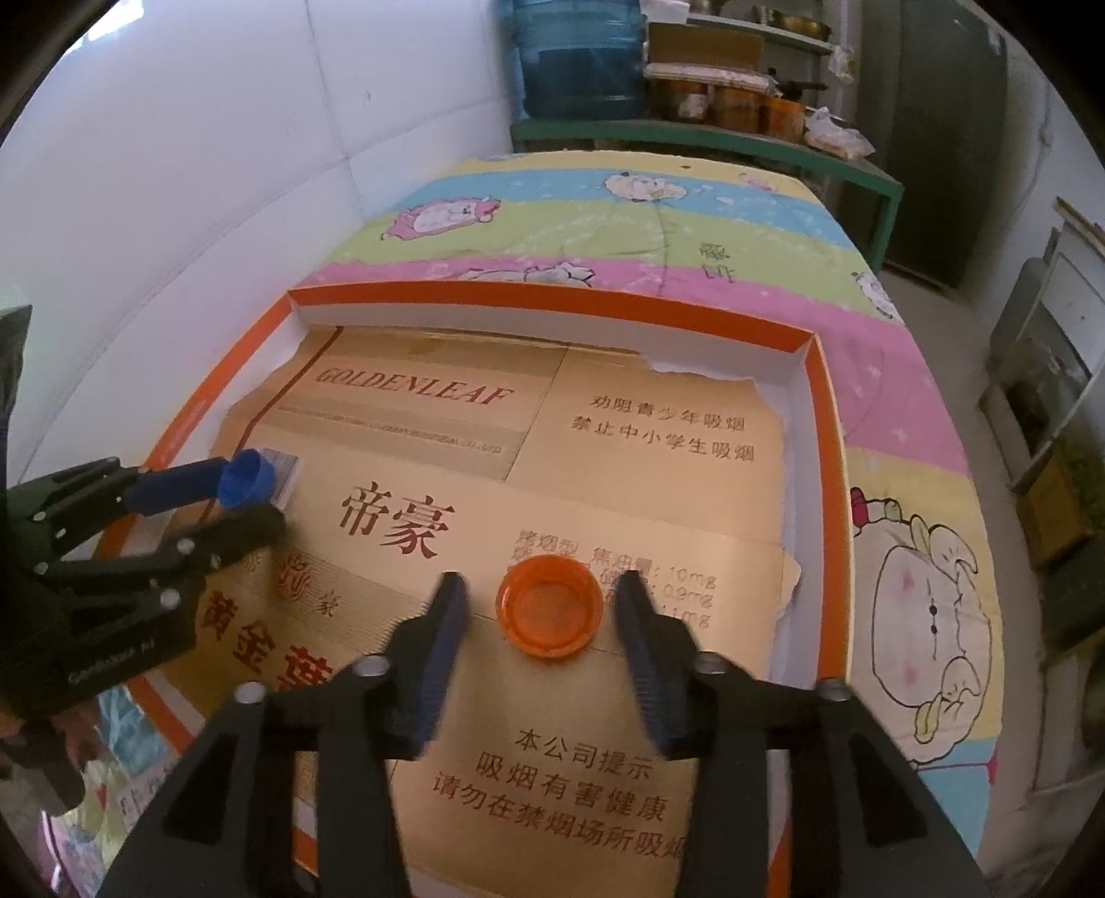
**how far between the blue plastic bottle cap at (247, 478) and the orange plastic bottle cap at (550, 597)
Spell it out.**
Fourteen centimetres

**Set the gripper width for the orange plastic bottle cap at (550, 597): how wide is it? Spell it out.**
Three centimetres

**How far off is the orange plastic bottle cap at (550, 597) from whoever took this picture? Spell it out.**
Twelve centimetres

